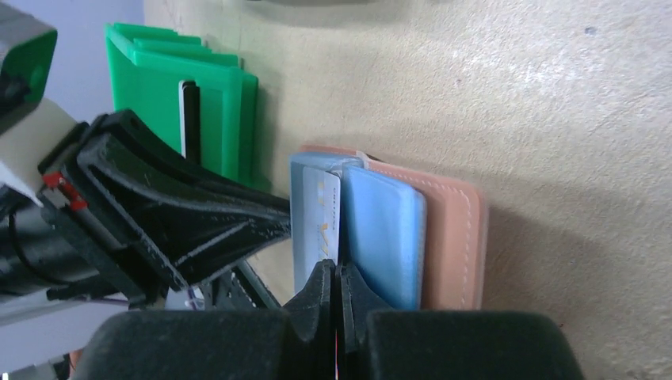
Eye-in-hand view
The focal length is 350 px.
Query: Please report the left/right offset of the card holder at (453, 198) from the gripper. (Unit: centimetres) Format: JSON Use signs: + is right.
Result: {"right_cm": 3.4}
